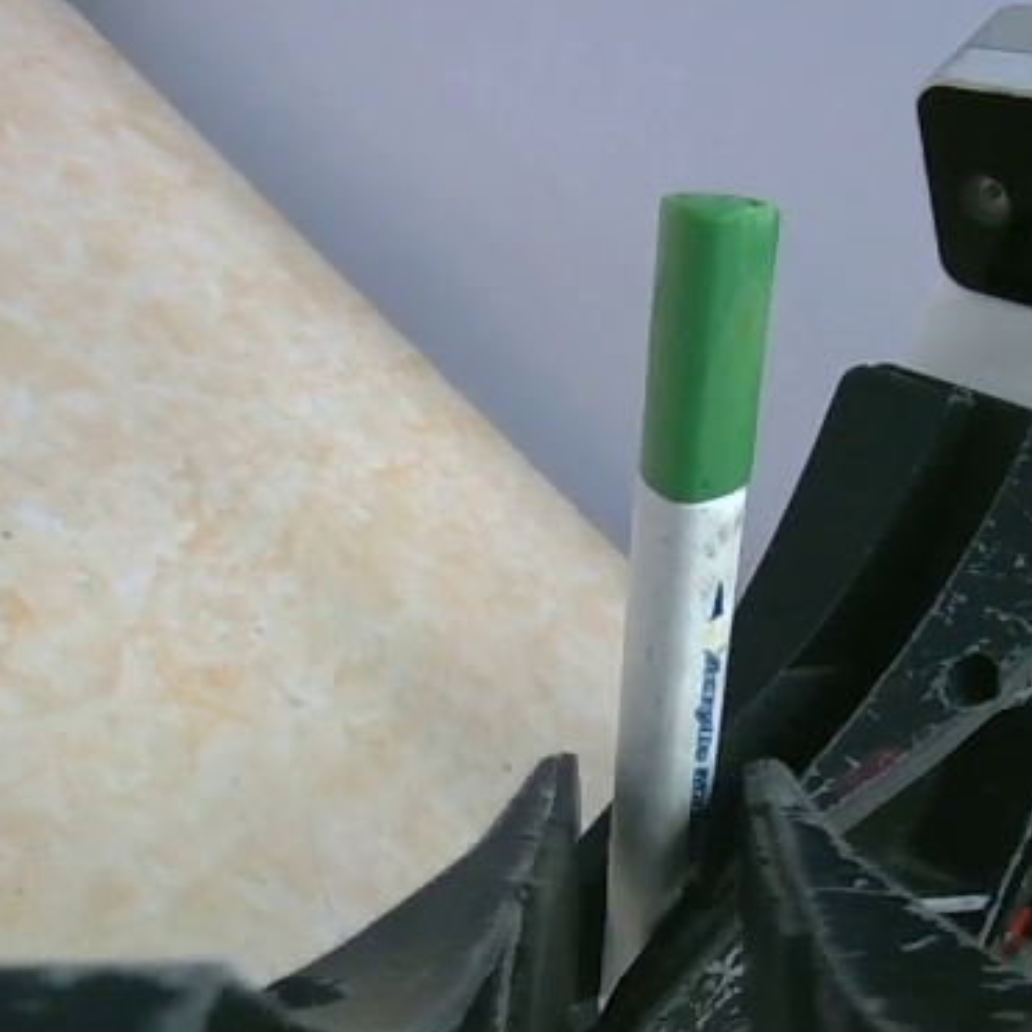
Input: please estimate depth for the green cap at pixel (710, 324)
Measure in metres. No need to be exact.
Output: It's about 0.11 metres away.
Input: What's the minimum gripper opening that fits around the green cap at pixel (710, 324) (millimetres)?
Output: I'd say 12 millimetres.
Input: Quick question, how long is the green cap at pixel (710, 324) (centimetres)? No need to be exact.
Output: I make the green cap at pixel (710, 324) about 3 centimetres.
